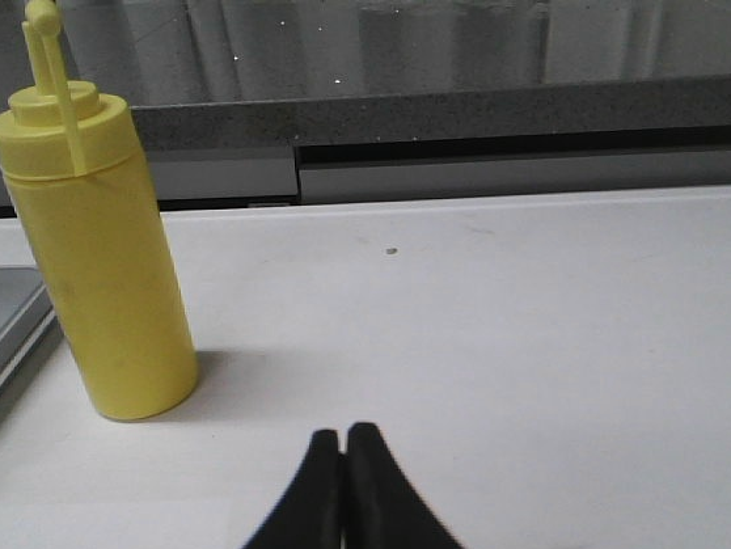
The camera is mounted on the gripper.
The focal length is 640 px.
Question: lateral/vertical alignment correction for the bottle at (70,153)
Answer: 4.7 inches left, 1.3 inches up.

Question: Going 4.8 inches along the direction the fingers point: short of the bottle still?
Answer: Yes.

